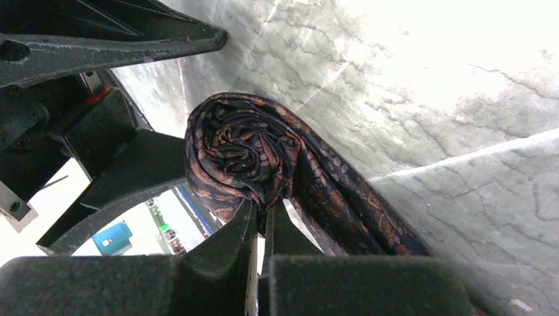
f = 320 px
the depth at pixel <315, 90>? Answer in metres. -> 0.121 metres
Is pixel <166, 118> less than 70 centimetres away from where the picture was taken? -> Yep
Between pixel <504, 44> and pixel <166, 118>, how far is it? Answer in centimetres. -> 31.2 centimetres
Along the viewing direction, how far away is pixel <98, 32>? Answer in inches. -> 5.4 inches
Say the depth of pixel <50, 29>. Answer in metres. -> 0.136 metres
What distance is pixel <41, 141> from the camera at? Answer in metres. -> 0.179 metres
